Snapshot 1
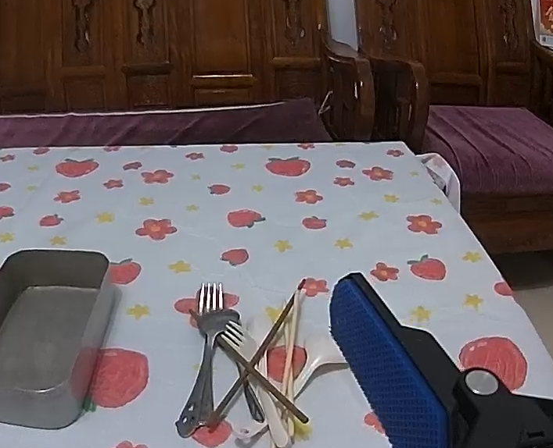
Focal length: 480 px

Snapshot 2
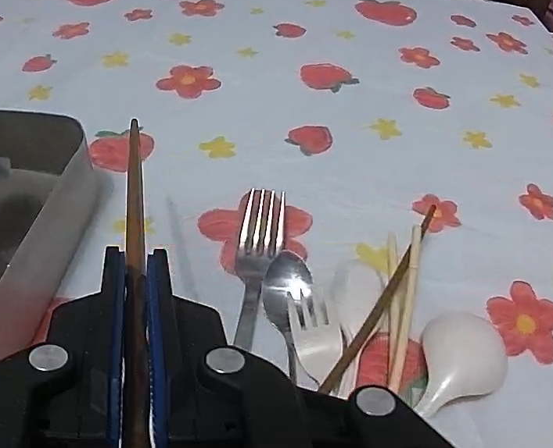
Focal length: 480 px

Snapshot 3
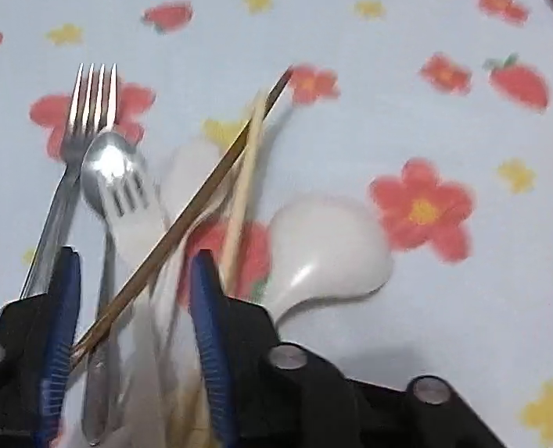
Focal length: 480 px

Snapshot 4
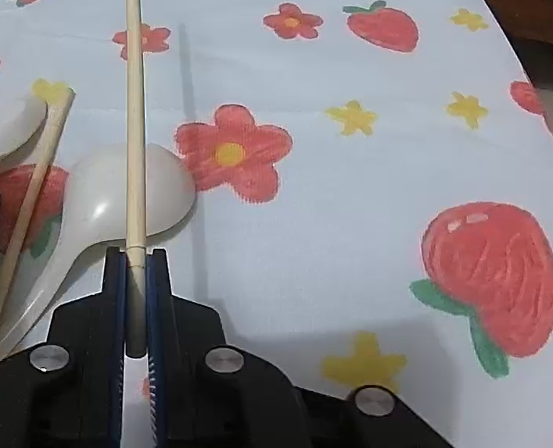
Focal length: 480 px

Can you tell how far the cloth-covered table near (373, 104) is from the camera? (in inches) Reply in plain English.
From the lens, the cloth-covered table near (373, 104) is about 9.9 inches away.

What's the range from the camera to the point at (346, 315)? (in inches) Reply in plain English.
Measured from the camera, the point at (346, 315) is 7.6 inches away.

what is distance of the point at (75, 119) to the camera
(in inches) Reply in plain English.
The camera sees the point at (75, 119) at a depth of 8.9 inches.

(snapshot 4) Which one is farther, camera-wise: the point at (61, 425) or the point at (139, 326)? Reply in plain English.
Comparing the point at (139, 326) and the point at (61, 425), the more distant object is the point at (139, 326).

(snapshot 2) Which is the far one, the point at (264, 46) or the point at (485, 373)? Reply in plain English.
Between the point at (264, 46) and the point at (485, 373), the object deeper in the scene is the point at (264, 46).

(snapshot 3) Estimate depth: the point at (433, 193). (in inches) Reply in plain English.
The point at (433, 193) appears at a camera distance of 9.2 inches.

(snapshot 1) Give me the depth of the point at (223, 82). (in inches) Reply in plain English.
Measured from the camera, the point at (223, 82) is 58.7 inches away.

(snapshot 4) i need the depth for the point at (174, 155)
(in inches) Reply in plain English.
In camera coordinates, the point at (174, 155) has a depth of 8.2 inches.

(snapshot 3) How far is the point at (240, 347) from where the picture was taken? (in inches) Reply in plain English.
The depth of the point at (240, 347) is 3.5 inches.

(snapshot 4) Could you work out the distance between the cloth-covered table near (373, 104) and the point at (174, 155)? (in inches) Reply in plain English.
Taking depth into account, the cloth-covered table near (373, 104) and the point at (174, 155) are 4.4 inches apart.

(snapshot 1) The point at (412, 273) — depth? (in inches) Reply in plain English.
The point at (412, 273) sits 23.1 inches from the camera.

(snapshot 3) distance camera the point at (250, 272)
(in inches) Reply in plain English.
The range from the camera to the point at (250, 272) is 7.9 inches.

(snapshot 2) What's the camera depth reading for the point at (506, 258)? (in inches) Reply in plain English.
The depth of the point at (506, 258) is 11.6 inches.

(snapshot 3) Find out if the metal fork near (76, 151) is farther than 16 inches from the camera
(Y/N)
N

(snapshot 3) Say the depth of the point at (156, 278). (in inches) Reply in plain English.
Seen from the camera, the point at (156, 278) lies at a depth of 7.2 inches.

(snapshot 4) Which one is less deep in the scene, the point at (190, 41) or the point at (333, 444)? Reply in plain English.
Comparing the point at (190, 41) and the point at (333, 444), the smaller distance from the camera belongs to the point at (333, 444).

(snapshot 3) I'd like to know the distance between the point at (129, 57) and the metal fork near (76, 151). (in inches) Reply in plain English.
The real-world distance between the point at (129, 57) and the metal fork near (76, 151) is approximately 3.2 inches.

